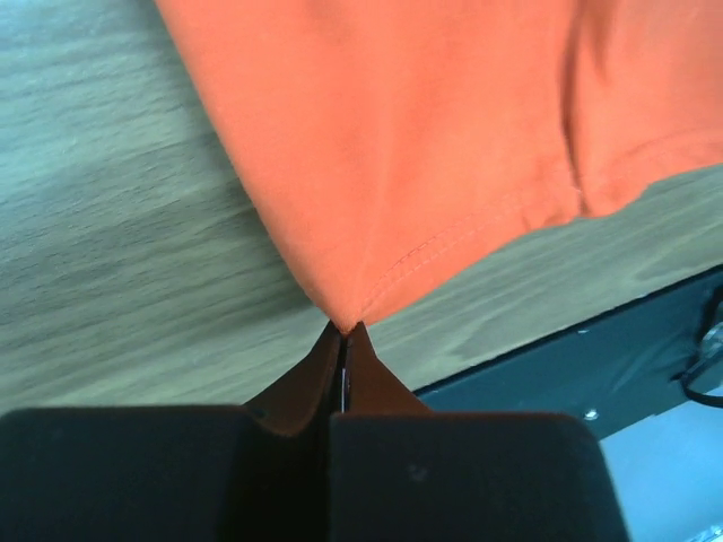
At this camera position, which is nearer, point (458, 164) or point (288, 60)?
point (288, 60)

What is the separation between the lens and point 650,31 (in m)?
0.150

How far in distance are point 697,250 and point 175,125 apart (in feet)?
0.857

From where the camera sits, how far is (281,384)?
0.092m

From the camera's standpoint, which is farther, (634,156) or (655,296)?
(655,296)

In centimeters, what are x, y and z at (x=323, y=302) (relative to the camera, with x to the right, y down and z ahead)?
(-1.4, 0.9, 15.0)

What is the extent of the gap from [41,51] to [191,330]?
8.8cm

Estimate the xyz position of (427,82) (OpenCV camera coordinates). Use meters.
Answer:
(0.019, -0.059, 0.134)

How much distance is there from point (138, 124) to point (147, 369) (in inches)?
3.28

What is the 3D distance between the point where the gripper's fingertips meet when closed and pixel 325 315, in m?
0.021

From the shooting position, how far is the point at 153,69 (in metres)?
0.108

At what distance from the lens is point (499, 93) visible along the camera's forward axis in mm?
143

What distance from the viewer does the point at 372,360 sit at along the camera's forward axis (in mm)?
106

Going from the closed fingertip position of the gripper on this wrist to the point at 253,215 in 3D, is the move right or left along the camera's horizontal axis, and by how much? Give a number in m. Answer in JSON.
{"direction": "left", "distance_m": 0.028}

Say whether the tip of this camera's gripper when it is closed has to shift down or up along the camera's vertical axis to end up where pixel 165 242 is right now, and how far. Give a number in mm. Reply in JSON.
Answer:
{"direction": "up", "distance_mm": 29}

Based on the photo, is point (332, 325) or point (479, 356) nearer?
point (332, 325)

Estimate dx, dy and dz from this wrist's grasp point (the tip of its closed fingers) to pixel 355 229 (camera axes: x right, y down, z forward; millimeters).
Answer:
(3, -34, -4)

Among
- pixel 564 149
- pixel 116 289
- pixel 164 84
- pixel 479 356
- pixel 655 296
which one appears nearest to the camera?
pixel 164 84

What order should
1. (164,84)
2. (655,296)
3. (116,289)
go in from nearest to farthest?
(164,84) → (116,289) → (655,296)

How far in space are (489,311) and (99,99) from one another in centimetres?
16.5

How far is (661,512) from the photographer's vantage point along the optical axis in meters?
0.470

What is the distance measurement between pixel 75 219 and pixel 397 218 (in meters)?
0.095

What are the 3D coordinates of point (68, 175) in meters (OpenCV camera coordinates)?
(-0.077, -0.026, 0.113)

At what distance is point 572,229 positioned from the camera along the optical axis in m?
0.192

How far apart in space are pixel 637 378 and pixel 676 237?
109 mm

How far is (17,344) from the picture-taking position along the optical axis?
0.132m

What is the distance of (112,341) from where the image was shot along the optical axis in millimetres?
142
